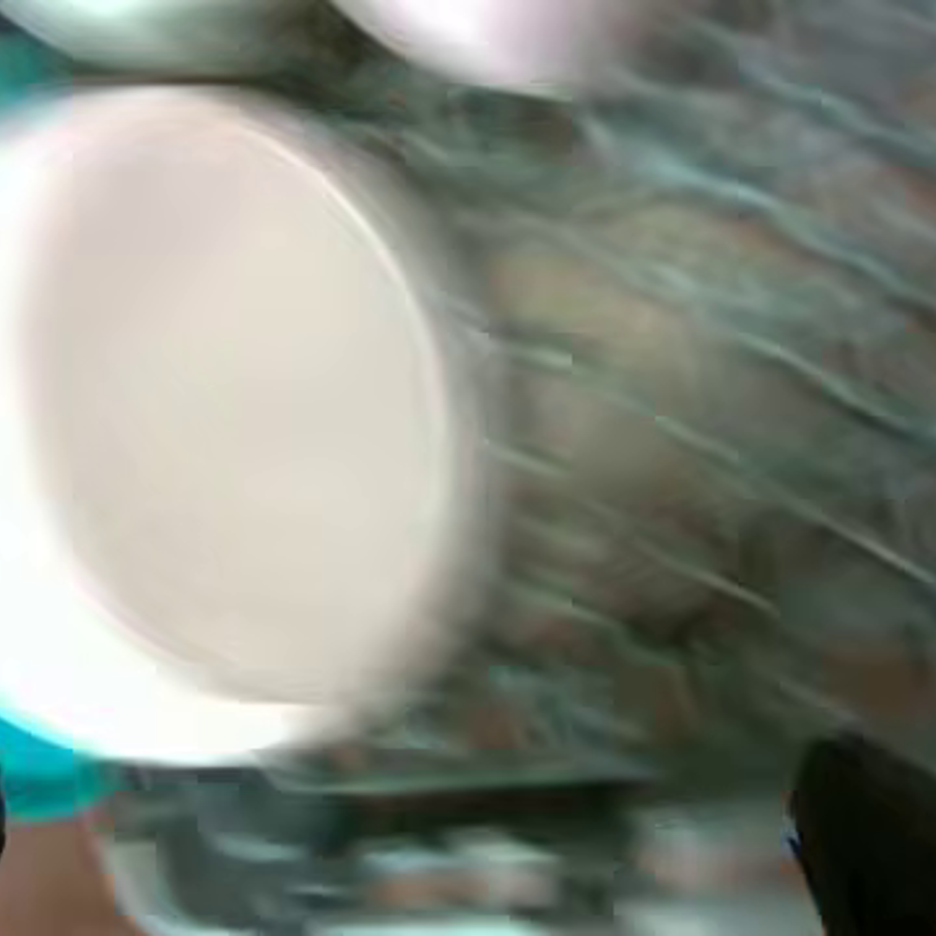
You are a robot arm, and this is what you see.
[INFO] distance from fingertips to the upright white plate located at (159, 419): 0.124 m.
